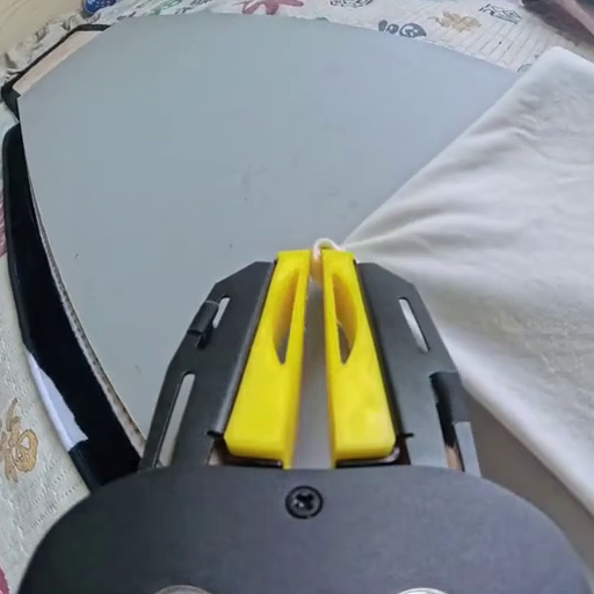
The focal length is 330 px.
**Question:** Find the distance between point (x=399, y=86) and the camera. Reply in plain English.
**Answer:** 29.6cm.

**Question:** Measure how far point (x=399, y=86) and point (x=335, y=127) are from each other. Reply in plain English.
**Answer:** I'd say 9.8cm.

**Question:** Quick one: depth of point (x=448, y=82)? Reply in plain English.
**Answer:** I'd estimate 28.2cm.

**Question:** Would you say point (x=171, y=99) is behind point (x=382, y=386), depth-wise, from the camera's view? Reply YES or NO.
**Answer:** YES

